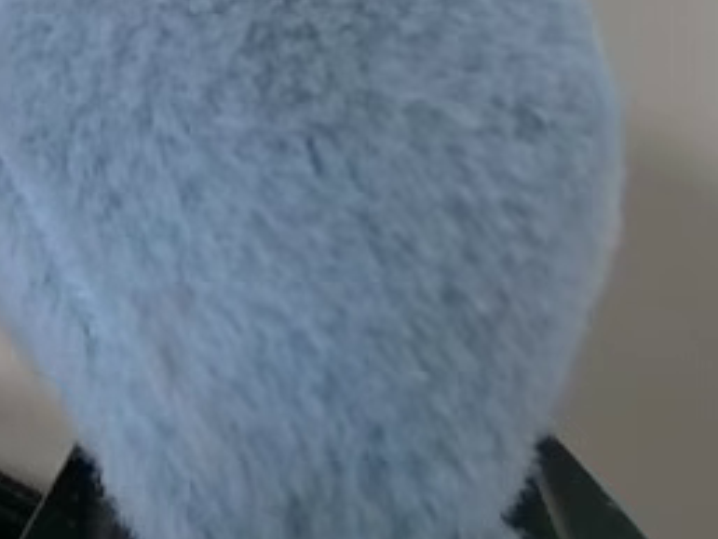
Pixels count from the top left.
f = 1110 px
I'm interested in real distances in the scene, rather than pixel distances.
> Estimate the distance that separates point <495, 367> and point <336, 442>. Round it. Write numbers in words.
One centimetre
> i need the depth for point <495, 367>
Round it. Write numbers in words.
Seven centimetres
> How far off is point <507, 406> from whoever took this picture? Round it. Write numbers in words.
Seven centimetres
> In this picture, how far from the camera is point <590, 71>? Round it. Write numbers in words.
Seven centimetres
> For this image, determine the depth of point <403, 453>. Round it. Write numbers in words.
Six centimetres
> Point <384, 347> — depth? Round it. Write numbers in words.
Six centimetres
